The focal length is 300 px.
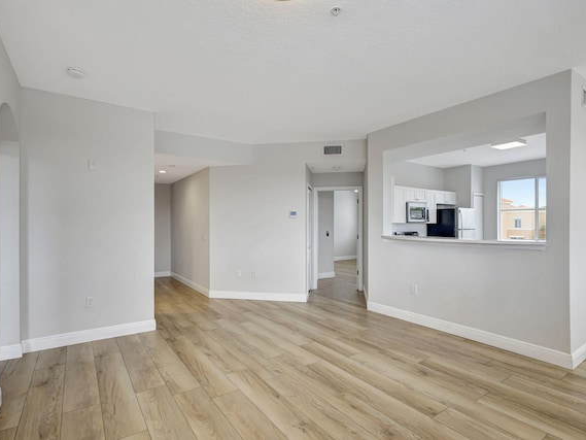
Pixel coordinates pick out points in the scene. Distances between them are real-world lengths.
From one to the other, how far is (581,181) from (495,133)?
39.6 inches

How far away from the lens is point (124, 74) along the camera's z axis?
296cm

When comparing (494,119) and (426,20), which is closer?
(426,20)

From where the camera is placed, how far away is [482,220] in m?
7.75

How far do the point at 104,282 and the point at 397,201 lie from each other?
5.44 meters

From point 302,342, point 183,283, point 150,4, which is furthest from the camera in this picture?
point 183,283

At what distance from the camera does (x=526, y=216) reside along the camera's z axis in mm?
7108

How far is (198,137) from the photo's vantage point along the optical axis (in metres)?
5.01

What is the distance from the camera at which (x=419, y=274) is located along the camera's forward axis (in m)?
4.20

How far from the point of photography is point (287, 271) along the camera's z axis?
544cm

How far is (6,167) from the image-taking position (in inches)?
121

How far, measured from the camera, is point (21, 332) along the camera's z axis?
3133 mm

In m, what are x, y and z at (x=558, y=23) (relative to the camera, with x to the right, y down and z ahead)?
(1.92, -1.42, 2.22)

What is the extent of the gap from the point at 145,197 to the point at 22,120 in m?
1.42

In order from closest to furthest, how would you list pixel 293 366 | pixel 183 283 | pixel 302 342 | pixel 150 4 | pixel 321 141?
pixel 150 4, pixel 293 366, pixel 302 342, pixel 321 141, pixel 183 283

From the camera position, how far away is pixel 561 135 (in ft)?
9.54

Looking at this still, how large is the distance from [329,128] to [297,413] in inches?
148

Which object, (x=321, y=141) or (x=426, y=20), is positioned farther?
(x=321, y=141)

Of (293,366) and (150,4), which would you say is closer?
(150,4)

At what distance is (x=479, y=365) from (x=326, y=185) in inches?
165

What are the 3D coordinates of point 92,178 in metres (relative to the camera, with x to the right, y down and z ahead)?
(-2.35, -0.48, 3.53)

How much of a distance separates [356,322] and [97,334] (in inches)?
129

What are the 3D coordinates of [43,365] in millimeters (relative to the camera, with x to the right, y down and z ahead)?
(-2396, 1396, 2900)
